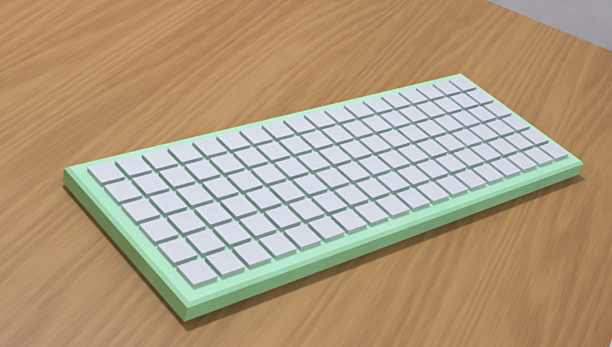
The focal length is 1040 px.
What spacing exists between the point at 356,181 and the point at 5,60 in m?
0.257

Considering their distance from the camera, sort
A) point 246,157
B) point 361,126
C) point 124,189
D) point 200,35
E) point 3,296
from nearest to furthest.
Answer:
point 3,296 → point 124,189 → point 246,157 → point 361,126 → point 200,35

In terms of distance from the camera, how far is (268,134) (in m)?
0.690

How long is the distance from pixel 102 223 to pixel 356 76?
295 mm

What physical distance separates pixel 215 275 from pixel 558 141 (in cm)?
36.2

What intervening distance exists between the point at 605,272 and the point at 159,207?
29.7 cm

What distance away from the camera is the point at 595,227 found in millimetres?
723

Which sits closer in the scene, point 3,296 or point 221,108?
point 3,296

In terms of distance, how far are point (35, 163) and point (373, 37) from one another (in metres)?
0.353

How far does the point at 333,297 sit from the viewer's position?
1.952ft

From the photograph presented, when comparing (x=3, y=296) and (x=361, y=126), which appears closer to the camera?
(x=3, y=296)

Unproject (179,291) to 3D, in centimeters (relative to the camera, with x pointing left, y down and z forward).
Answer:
(6.7, 6.2, 54.7)

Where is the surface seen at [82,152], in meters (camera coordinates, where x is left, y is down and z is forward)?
(0.140, -0.013, 0.649)

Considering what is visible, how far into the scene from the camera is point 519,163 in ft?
2.412

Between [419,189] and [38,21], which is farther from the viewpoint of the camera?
[38,21]

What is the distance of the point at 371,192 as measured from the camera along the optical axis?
2.165 ft

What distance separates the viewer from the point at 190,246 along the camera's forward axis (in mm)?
574

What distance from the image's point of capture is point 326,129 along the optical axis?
0.709 metres

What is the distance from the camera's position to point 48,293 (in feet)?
1.780

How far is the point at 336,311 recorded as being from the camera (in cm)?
58.6

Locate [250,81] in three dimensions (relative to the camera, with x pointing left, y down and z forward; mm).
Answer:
(42, -68, 771)

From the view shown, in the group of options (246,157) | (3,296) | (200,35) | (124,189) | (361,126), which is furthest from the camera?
(200,35)

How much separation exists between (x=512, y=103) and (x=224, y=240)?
34.9 centimetres
